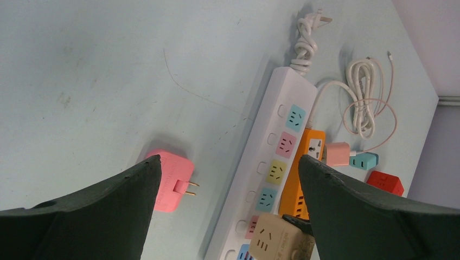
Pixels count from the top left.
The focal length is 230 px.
| closest to claw, the orange multi-socket adapter or the long white power strip | the long white power strip |
| the pink plug near (178, 166) side relative to gripper (left/right) | left |
| the pink plug near (178, 166) forward separation from fingertips along the gripper's axis | 2.3 in |
